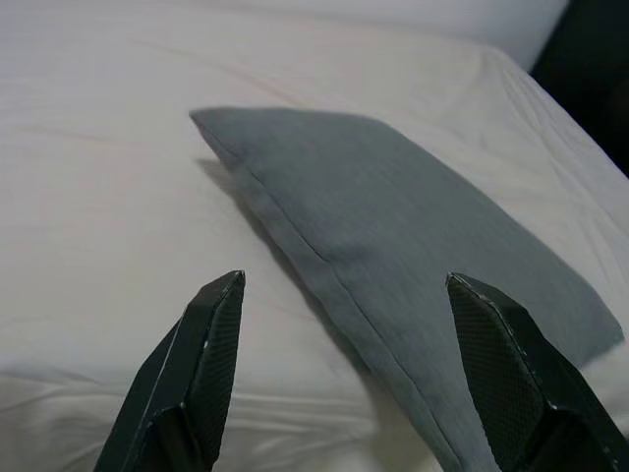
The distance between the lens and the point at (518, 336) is 0.079 m.
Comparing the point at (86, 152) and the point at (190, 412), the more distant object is the point at (86, 152).
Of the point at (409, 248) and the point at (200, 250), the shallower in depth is the point at (409, 248).
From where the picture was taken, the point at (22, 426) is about 0.285 m away.
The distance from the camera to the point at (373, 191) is 0.341 m.
